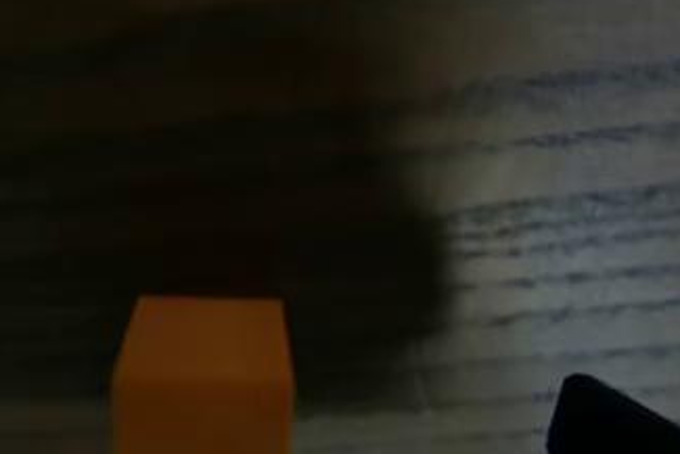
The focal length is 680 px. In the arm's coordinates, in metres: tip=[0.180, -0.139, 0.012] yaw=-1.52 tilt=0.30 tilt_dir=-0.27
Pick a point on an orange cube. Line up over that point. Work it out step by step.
Orange cube: pixel (201, 411)
Spot straight below the gripper: (250, 416)
Error right in the picture ≈ -0.007 m
Error up in the picture ≈ 0.002 m
Picture right, in the arm's axes = (cos(yaw), sin(yaw)) = (cos(-1.52), sin(-1.52)) = (0.051, -0.999)
Picture up, in the arm's axes = (-sin(yaw), cos(yaw)) = (0.999, 0.051)
Move = error right × picture right + error up × picture up = -0.007 × (0.051, -0.999) + 0.002 × (0.999, 0.051) = (0.002, 0.007) m
Target = tip + move = (0.180, -0.139) + (0.002, 0.007) = (0.182, -0.132) m
Length of the move = √(0.002² + 0.007²) = 0.007 m
Already lined up (within 0.02 m)? 0.007 < 0.02, so yes
